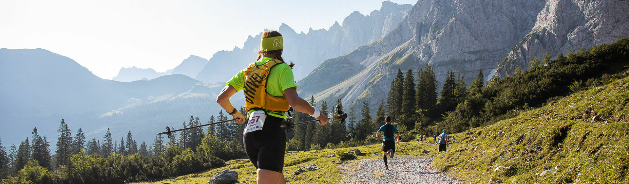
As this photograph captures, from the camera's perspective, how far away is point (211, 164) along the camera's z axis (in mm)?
53000

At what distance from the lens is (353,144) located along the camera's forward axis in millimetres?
70688

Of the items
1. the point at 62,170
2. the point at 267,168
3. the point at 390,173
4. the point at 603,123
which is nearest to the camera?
the point at 267,168

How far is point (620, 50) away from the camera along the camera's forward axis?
25828 mm

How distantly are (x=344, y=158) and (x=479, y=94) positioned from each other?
31.0 m

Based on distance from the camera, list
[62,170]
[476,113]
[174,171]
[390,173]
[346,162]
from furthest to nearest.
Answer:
[62,170], [174,171], [476,113], [346,162], [390,173]

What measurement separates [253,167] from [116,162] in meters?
50.6

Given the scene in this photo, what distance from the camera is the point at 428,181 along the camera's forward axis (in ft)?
40.0

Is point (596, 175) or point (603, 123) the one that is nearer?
point (596, 175)

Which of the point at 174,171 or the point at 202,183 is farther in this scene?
the point at 174,171

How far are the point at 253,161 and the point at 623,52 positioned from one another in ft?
117

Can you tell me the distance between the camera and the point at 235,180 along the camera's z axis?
17125mm

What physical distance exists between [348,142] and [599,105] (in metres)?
65.8

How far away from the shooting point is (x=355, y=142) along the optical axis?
2906 inches

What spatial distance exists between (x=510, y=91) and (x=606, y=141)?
30.0 m

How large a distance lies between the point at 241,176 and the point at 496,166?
19453 mm

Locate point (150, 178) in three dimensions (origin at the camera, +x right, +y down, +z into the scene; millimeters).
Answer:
(-29133, 15398, 51438)

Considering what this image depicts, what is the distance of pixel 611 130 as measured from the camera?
757cm

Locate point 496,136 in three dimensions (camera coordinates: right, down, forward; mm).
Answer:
(8646, 2101, 13727)

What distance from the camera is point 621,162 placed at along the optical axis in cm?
591

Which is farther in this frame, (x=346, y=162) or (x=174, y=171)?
(x=174, y=171)

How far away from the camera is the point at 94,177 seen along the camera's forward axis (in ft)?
211

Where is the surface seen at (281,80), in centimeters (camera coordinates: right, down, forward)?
(-48, -16, 416)
